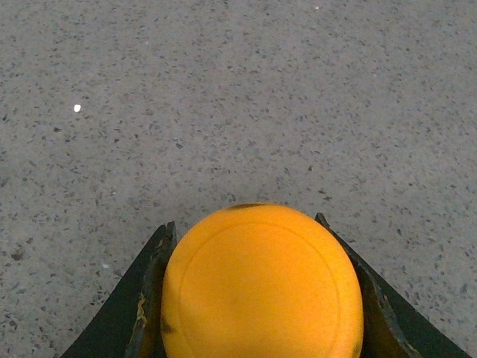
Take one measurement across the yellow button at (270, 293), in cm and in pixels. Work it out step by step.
Actual size ≈ 3.7 cm
Endpoints: (162, 293), (361, 293)
Apparent size = 361 - 162 = 199 px
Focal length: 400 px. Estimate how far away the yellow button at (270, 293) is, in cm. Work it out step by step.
Distance from the camera = focal length * actual size / apparent size = 400 * 3.7 / 199 = 7.4 cm
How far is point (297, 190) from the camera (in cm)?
19.9
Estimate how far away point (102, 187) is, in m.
0.188
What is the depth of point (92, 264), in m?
0.170
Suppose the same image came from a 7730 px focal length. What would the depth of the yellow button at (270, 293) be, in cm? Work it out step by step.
Distance from the camera = focal length * actual size / apparent size = 7730 * 3.7 / 199 = 143.7 cm
